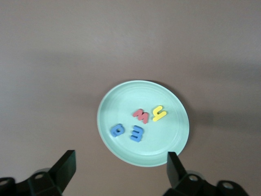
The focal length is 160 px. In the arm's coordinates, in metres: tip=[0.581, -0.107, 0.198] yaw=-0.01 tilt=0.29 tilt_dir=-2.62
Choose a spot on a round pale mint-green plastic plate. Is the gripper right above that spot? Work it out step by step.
Round pale mint-green plastic plate: pixel (171, 142)
Spot straight below the gripper: (149, 108)
Offset right in the image ≈ 0.050 m
Offset up in the image ≈ -0.076 m
Image right, in the arm's axes = (cos(yaw), sin(yaw)) = (cos(-0.01), sin(-0.01)) = (1.000, -0.010)
Image up, in the arm's axes = (-sin(yaw), cos(yaw)) = (0.010, 1.000)
Move = offset right × image right + offset up × image up = 0.050 × (1.000, -0.010) + (-0.076) × (0.010, 1.000) = (0.049, -0.076) m
Goal = tip + move = (0.581, -0.107) + (0.049, -0.076) = (0.630, -0.183) m
Distance to move = √(0.049² + (-0.076)²) = 0.090 m
Lined up (within 0.02 m)? 0.090 ≥ 0.02, so no
